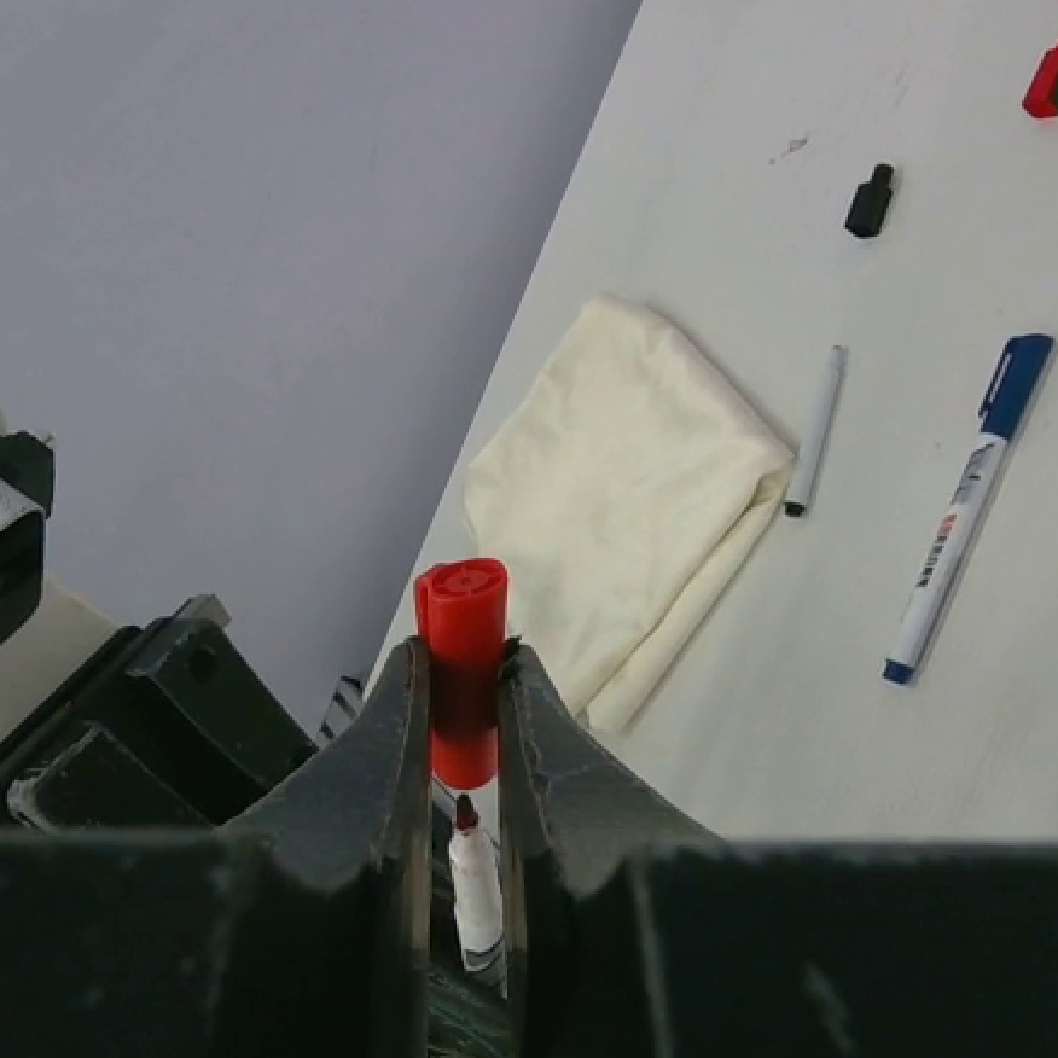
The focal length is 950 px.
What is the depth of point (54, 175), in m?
0.658
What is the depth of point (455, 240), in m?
0.789
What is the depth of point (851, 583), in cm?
39.1
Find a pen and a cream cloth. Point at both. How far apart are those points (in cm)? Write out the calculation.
Pen: pixel (1025, 353), depth ≈ 34.7 cm
Cream cloth: pixel (621, 496), depth ≈ 52.9 cm
Gap in the image plane ≈ 13.0 cm
Depth gap = 52.9 - 34.7 = 18.2 cm
Total distance = √(gap in the image plane² + depth gap²) = √(13.0² + 18.2²) = 22.4 cm
